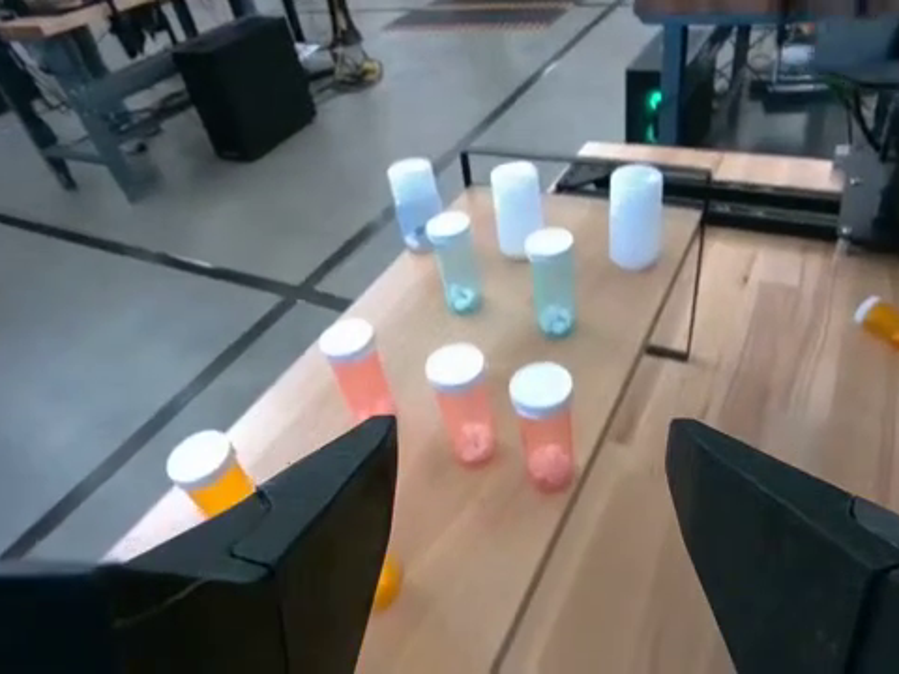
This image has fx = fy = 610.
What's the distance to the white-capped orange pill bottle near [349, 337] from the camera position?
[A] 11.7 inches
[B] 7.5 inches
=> A
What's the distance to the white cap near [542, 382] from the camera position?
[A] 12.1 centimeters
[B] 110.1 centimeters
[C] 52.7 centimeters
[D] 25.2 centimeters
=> D
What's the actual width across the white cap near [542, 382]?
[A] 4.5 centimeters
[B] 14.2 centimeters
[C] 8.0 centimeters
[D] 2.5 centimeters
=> D
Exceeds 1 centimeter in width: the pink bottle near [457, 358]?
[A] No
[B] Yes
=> B
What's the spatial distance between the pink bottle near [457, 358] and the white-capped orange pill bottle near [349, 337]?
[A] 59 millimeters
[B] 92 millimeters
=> A
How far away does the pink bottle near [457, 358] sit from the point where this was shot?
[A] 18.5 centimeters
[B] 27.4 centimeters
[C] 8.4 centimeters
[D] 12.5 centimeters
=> B
